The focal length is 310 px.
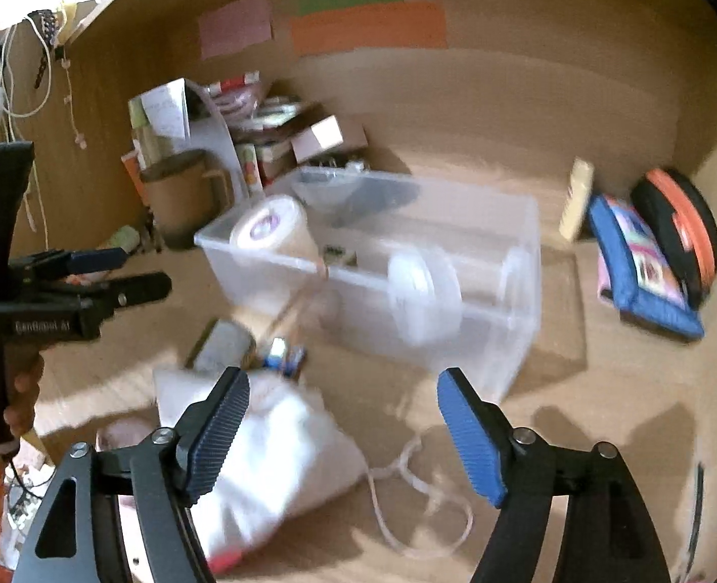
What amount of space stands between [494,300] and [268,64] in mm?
431

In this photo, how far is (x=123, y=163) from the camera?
1.196 ft

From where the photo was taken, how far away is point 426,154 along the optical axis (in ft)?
1.231

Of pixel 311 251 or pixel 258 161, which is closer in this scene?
pixel 311 251

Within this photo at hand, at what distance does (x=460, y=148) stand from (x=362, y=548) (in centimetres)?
40.9

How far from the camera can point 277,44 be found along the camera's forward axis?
1.078ft

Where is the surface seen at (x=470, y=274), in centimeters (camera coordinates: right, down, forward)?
(10.7, -1.7, 28.5)

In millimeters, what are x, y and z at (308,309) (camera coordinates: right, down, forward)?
(-36, 13, 225)

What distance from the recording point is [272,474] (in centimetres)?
11.8

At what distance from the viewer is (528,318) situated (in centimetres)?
13.9

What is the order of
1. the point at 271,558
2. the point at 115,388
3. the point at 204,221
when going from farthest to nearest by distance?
the point at 204,221
the point at 115,388
the point at 271,558

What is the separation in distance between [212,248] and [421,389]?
0.190 metres

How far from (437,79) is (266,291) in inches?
12.30

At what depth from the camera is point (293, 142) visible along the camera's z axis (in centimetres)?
35.7

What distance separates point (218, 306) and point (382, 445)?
0.198 m

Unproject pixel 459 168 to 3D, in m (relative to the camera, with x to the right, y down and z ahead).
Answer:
(0.132, -0.158, 0.369)

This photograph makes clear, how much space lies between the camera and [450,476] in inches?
6.00

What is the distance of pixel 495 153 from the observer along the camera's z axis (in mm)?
337

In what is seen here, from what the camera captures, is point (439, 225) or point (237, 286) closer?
point (237, 286)

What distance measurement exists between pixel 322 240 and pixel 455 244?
0.147 metres

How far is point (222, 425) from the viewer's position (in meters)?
0.083

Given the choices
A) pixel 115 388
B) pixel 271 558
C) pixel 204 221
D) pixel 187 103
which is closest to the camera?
pixel 271 558

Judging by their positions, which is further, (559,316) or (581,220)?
(581,220)
